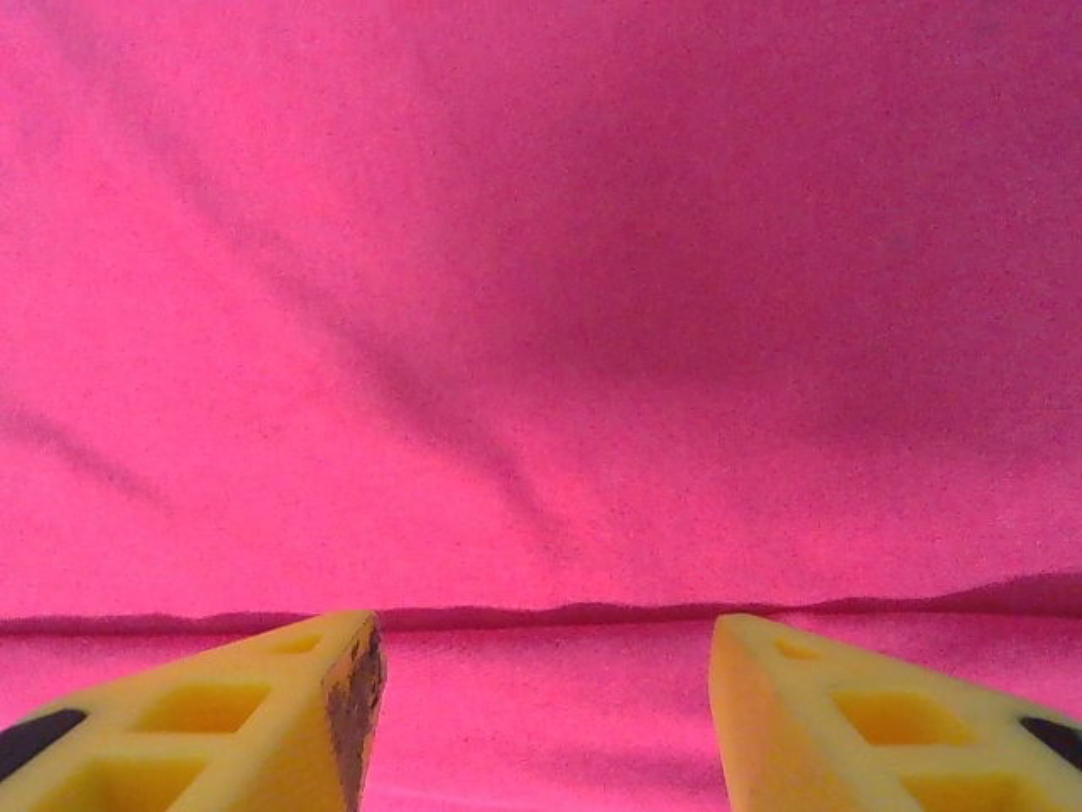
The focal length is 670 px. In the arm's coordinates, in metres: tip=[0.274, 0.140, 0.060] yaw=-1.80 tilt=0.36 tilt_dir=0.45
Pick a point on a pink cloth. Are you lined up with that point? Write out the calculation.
Pink cloth: pixel (442, 313)
Where the gripper would land: (598, 526)
Error right in the image ≈ -0.033 m
Error up in the image ≈ 0.044 m
Image right, in the arm's axes = (cos(yaw), sin(yaw)) = (cos(-1.80), sin(-1.80)) = (-0.227, -0.974)
Image up, in the arm's axes = (-sin(yaw), cos(yaw)) = (0.974, -0.227)
Move = error right * image right + error up * image up = -0.033 * (-0.227, -0.974) + 0.044 * (0.974, -0.227) = (0.050, 0.022) m
Target = tip + move = (0.274, 0.140) + (0.050, 0.022) = (0.324, 0.162) m
Length of the move = sqrt(0.050^2 + 0.022^2) = 0.055 m
Lined up (within 0.02 m)? 0.055 >= 0.02, so no
